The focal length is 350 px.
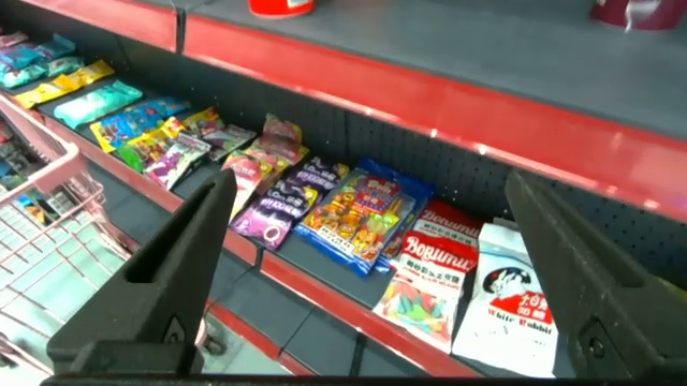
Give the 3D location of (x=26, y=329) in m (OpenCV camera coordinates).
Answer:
(-0.973, 0.417, 1.079)

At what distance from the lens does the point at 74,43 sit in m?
1.26

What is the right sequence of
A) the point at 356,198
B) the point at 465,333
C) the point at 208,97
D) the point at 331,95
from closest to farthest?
1. the point at 331,95
2. the point at 465,333
3. the point at 356,198
4. the point at 208,97

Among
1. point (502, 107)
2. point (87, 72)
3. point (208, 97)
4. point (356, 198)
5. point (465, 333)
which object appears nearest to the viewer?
point (502, 107)

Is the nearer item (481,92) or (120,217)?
(481,92)

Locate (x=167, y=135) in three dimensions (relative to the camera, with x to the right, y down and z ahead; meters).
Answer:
(-0.450, -0.148, 0.899)

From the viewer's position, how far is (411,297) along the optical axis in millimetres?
559

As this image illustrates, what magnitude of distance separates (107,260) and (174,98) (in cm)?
62.8

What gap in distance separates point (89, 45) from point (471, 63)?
4.657 ft

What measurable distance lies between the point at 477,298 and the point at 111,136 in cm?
90.9

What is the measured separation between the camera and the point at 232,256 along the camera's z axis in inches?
44.05

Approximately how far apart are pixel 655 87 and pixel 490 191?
45.5 centimetres

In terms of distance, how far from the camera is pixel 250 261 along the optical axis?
68.2 cm

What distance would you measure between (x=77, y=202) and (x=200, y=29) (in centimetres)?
44.3

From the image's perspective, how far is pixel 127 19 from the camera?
40.1 cm

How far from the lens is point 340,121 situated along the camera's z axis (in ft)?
2.54

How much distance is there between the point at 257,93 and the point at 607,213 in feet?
2.50

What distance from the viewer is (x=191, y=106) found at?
103.6 centimetres

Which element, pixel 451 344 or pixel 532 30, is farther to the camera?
pixel 451 344

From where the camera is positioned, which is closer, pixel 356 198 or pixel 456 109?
pixel 456 109

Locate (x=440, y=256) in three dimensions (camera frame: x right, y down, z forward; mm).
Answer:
(158, 104, 582)

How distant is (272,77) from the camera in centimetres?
31.6

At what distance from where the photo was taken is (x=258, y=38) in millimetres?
305
